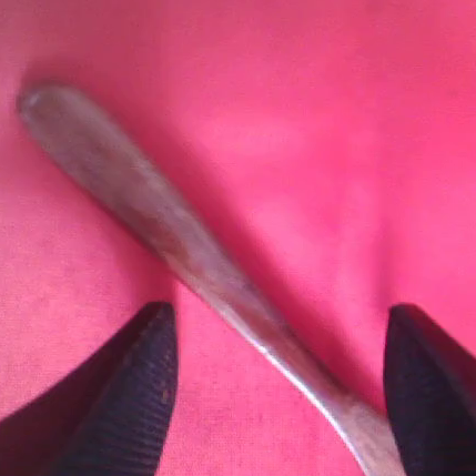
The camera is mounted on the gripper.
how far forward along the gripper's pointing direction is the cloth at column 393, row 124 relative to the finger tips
0.030 meters
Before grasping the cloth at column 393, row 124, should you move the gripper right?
yes
